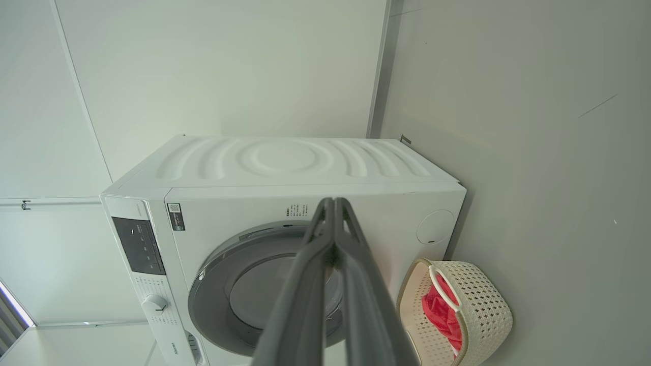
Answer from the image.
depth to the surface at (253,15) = 0.59 m
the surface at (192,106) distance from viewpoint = 0.66 m
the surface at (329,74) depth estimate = 0.69 m
